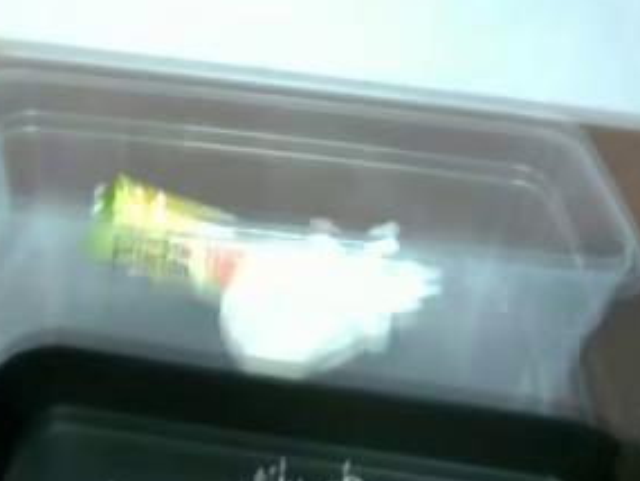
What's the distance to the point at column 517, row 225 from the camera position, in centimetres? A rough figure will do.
About 42 cm.

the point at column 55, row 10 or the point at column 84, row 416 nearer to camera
The point at column 84, row 416.

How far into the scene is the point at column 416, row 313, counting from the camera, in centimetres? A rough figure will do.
About 31 cm.

